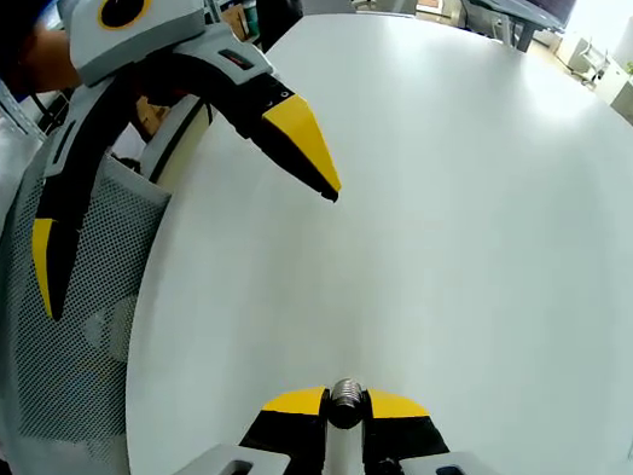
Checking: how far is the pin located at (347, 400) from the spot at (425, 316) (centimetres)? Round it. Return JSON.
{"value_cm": 8}
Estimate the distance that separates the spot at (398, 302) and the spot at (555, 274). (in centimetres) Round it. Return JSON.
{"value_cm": 14}
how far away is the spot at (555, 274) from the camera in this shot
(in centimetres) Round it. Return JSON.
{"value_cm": 14}
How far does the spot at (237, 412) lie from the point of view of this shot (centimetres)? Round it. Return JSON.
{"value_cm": 14}
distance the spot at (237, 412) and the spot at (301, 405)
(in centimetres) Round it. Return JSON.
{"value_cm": 9}
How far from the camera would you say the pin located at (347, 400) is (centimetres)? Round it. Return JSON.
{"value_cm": 9}
